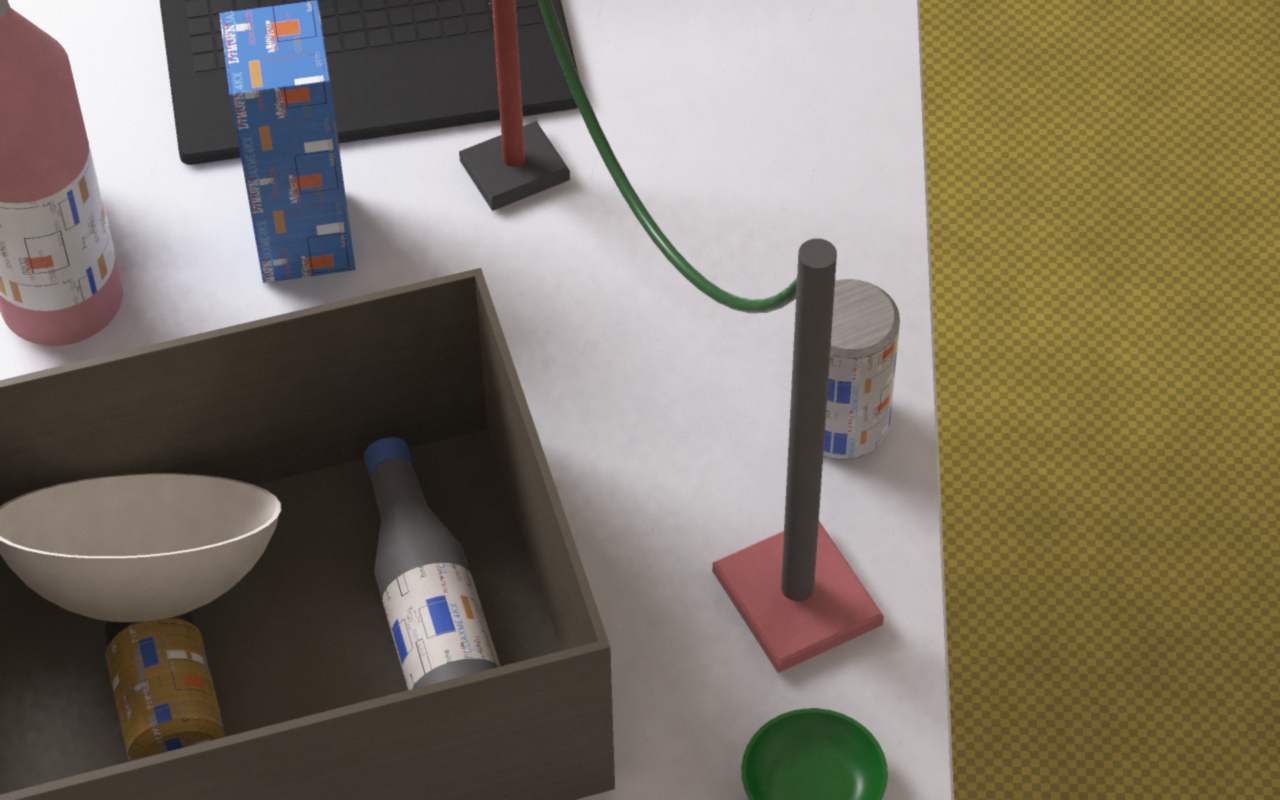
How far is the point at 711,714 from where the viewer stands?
1.936m

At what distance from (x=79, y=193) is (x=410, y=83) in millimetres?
323

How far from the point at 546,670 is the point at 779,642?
234 mm

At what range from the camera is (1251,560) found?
2813 millimetres

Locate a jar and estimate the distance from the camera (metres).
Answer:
(162, 685), 1.877 metres

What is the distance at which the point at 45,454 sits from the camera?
6.401 ft

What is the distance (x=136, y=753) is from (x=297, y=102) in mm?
448

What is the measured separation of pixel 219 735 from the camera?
188.6 cm

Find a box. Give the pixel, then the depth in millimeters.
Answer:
[288,140], 2036 millimeters

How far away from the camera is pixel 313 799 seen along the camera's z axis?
180.6 centimetres

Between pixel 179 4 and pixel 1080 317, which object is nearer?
pixel 179 4

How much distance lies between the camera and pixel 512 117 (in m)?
2.152

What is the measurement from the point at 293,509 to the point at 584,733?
307 millimetres

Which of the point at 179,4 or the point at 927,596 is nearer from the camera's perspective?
the point at 927,596

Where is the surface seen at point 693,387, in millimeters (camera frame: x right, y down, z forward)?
(37, -9, 2093)

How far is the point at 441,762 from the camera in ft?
5.956

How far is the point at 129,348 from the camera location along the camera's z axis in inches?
83.38

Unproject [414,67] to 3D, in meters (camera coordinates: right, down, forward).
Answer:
(-0.169, -0.250, 2.259)

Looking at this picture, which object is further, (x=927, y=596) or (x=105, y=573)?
(x=927, y=596)
